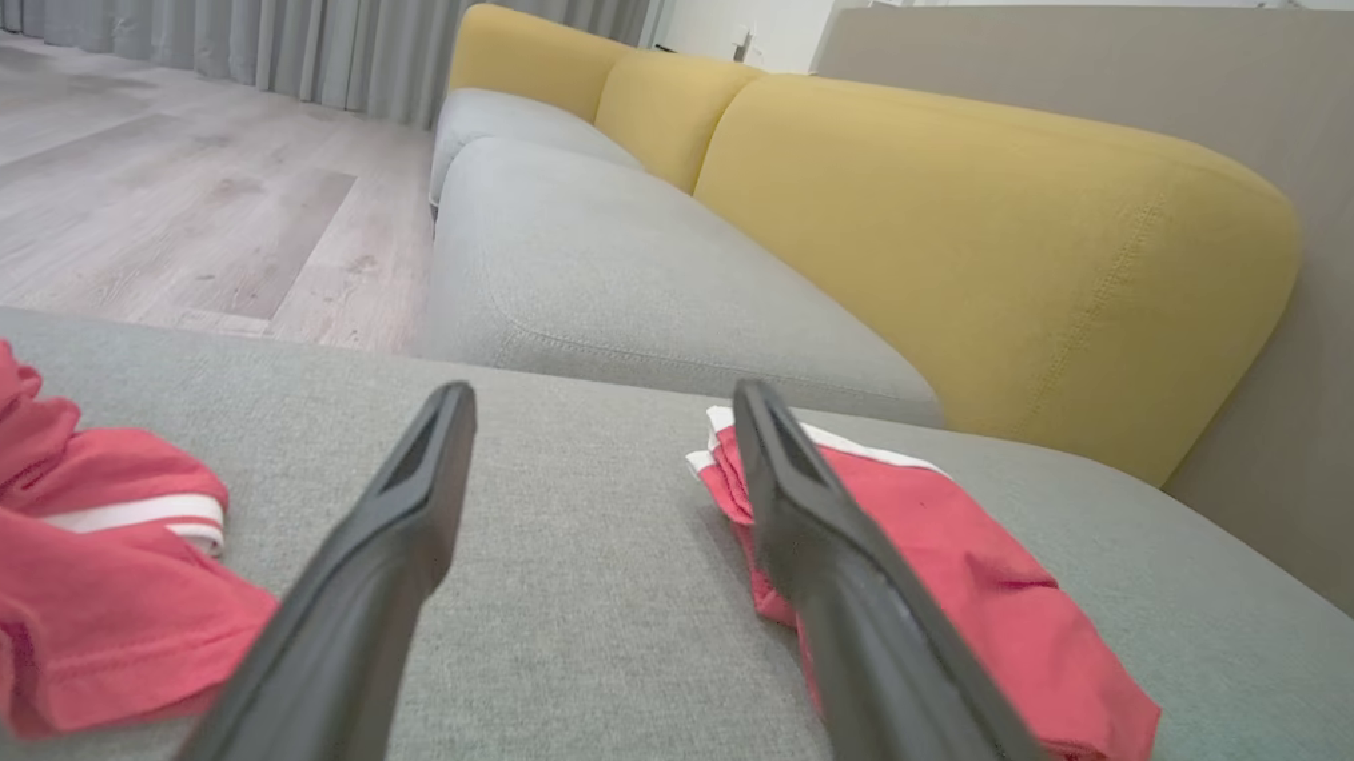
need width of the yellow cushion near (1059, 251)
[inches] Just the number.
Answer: 16.1
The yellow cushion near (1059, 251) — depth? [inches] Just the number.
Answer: 27.7
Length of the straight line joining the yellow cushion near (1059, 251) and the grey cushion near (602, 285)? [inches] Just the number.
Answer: 19.8
